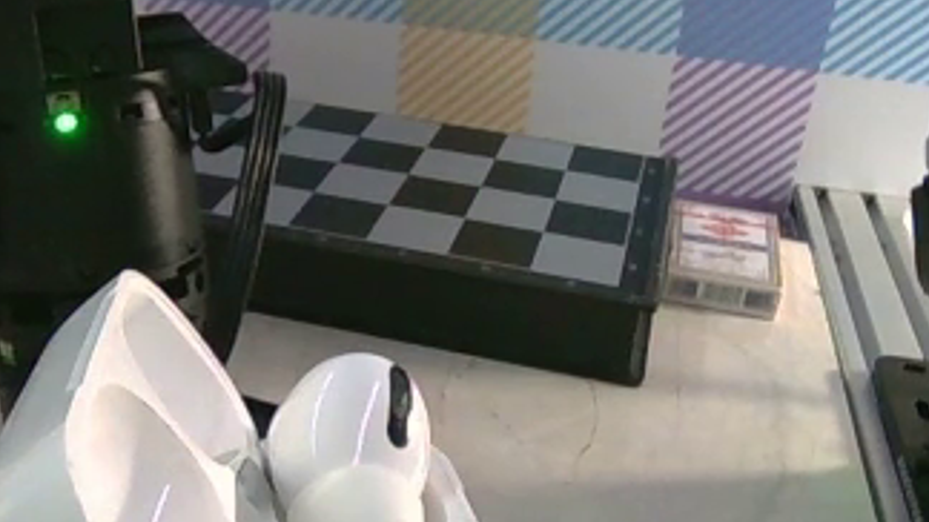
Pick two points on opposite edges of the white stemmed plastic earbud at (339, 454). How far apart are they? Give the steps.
Actual size ≈ 1.3 cm
Endpoints: (268, 454), (428, 454)
Size in pixels = 428 − 268 = 160 px
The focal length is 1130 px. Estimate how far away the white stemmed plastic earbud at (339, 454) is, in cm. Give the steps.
Distance = focal length × actual size / size in pixels = 1130 × 1.3 / 160 = 9.2 cm
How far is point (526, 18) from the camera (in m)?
0.707
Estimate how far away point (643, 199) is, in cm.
59.3
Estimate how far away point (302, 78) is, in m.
0.756
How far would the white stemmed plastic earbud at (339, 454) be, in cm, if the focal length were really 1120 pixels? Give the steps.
Distance = focal length × actual size / size in pixels = 1120 × 1.3 / 160 = 9.1 cm
